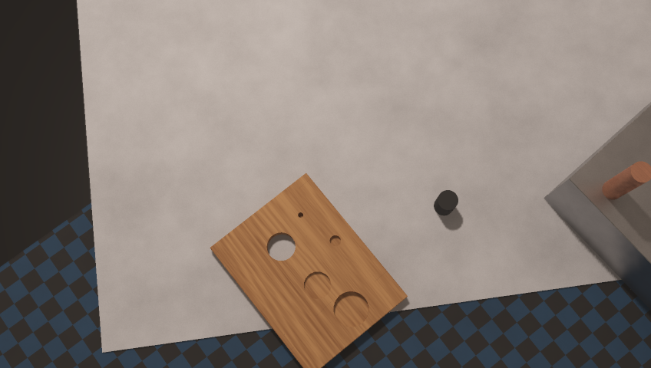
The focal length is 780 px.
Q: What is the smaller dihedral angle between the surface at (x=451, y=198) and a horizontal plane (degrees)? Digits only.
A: 0
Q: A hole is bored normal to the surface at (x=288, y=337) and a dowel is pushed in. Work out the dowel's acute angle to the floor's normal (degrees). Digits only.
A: 0
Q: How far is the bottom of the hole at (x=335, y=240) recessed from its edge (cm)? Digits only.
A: 0.4
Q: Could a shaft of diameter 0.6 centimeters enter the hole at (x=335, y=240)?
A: yes
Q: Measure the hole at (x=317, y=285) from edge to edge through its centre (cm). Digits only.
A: 2.3
